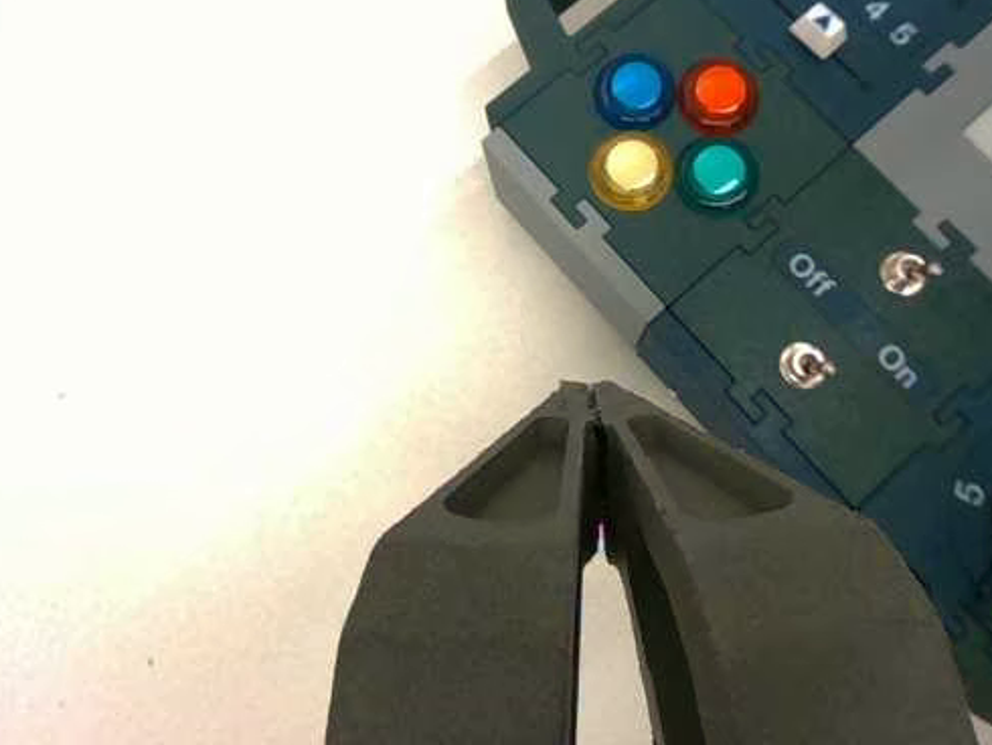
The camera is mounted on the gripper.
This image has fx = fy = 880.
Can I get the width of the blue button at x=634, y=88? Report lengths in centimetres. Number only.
2.9

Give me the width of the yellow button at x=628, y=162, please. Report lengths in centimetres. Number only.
3.2

